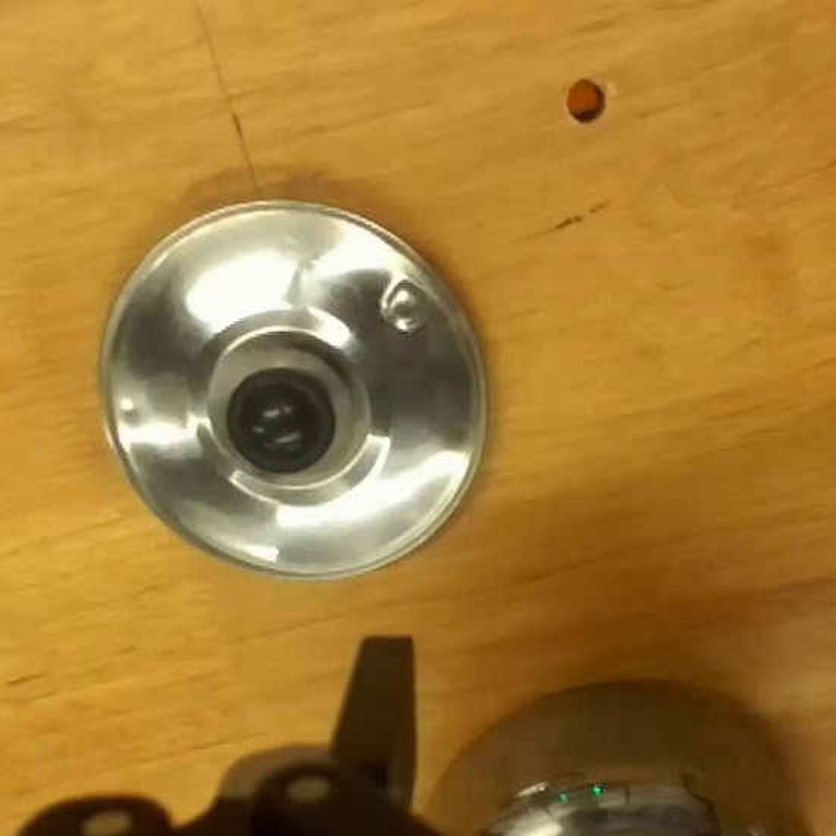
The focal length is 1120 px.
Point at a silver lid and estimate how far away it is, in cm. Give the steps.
Location: (290, 370)
Endpoints: (102, 389), (485, 389)
Span in the image = 485 - 102 = 383 px
True span ~ 9.3 cm
Distance = focal length * true span / span in the image = 1120 * 9.3 / 383 = 27.2 cm
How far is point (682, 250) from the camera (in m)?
0.271
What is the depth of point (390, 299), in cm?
26.4
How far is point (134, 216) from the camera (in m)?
0.267
